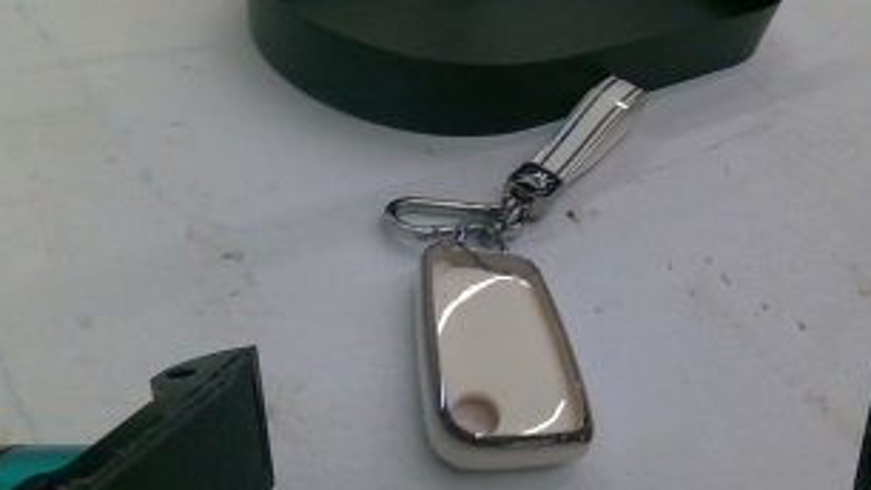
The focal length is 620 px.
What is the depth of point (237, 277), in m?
0.177
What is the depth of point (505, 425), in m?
0.149
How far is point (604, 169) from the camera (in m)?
0.249
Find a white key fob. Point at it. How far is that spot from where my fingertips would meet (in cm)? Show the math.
Where the fingertips would meet: pixel (557, 374), depth ≈ 11.2 cm
White key fob: pixel (502, 388), depth ≈ 15.6 cm
Ahead = object depth − fingertip depth = 15.6 − 11.2 = 4.4 cm
Right of the fingertips ≈ -1.0 cm
Down from the fingertips ≈ 0.6 cm
Straight-line distance = √(ahead² + right² + down²) = √(4.4² + (-1.0)² + 0.6²) = 4.6 cm
